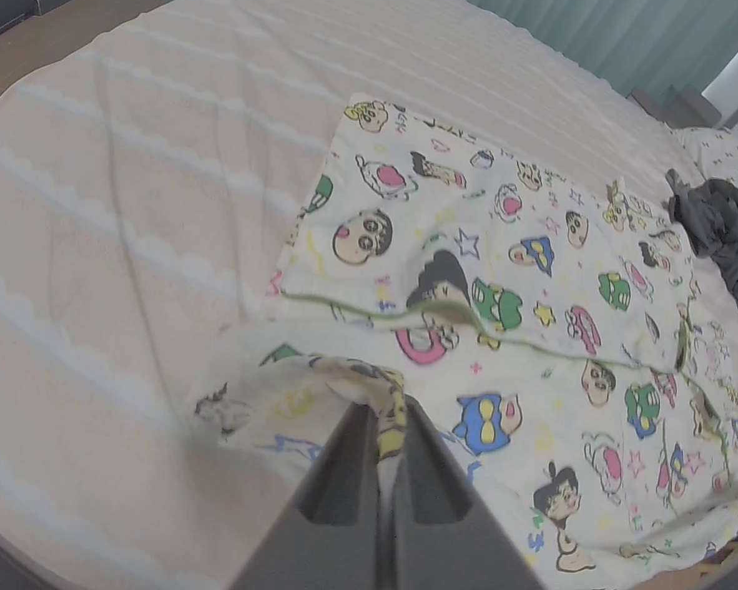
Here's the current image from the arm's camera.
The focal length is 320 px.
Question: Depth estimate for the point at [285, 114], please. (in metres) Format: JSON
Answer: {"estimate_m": 0.264}

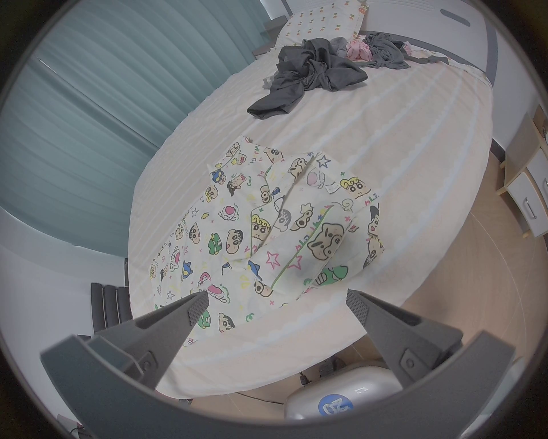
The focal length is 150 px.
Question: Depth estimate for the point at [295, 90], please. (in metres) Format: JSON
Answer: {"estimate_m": 0.352}

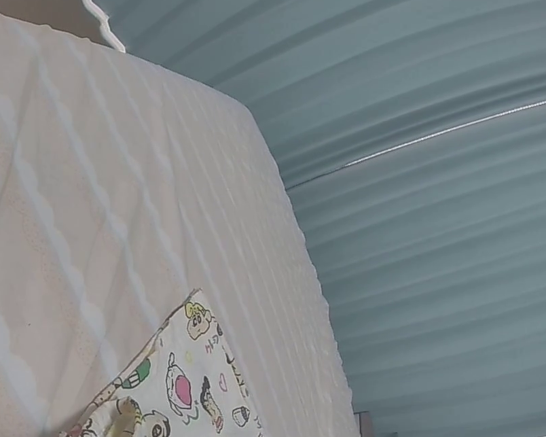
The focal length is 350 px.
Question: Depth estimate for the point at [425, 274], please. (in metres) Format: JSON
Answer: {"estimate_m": 1.616}

